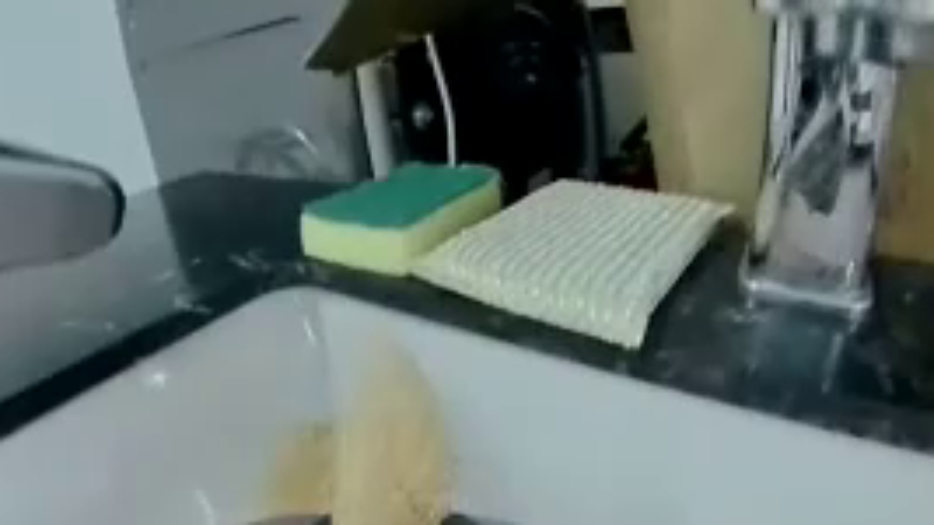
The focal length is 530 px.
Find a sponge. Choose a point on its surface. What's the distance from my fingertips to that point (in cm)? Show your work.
Where the fingertips would meet: pixel (364, 503), depth ~ 10.7 cm
Sponge: pixel (376, 225), depth ~ 22.3 cm
Ahead = object depth - fingertip depth = 22.3 - 10.7 = 11.6 cm
Right of the fingertips ~ -0.2 cm
Down from the fingertips ~ -6.6 cm
Straight-line distance = sqrt(ahead**2 + right**2 + down**2) = sqrt(11.6**2 + (-0.2)**2 + (-6.6)**2) = 13.3 cm
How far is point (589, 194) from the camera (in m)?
0.25
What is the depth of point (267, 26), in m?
0.55
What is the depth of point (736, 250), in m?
0.20
